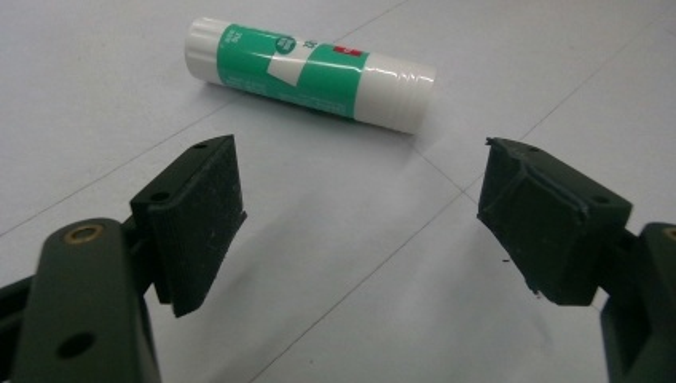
How wide must the gripper open to fit around the glue stick? [cm] No need to be exact. Tell me briefly.
Roughly 2 centimetres.
Work out how far the glue stick is from the camera's viewpoint. [cm] No need to be exact. Tell me briefly.
12 centimetres or so.
How big is the glue stick along its longest side? [cm] No need to be exact. Tell me briefly.
Maybe 10 centimetres.
